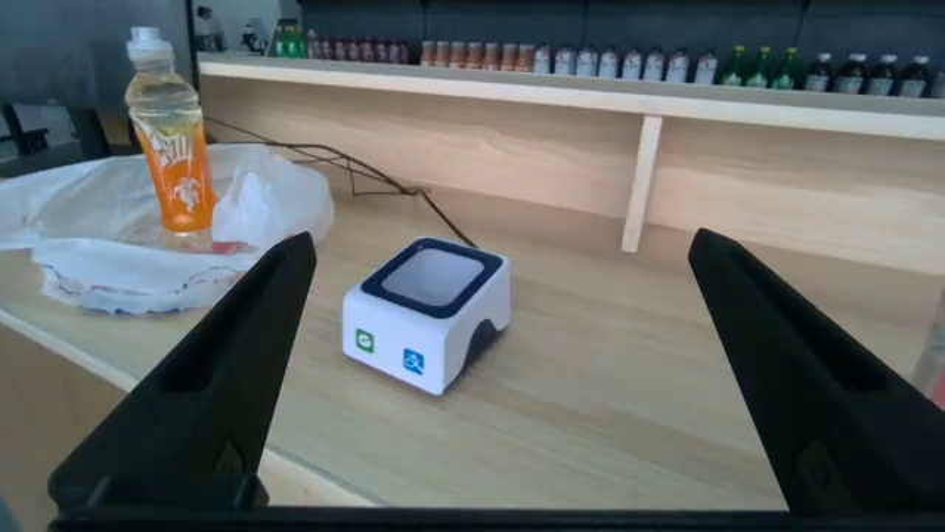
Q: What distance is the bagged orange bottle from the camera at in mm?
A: 512 mm.
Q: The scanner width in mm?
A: 110 mm.
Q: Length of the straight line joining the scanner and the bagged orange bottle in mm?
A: 386 mm.
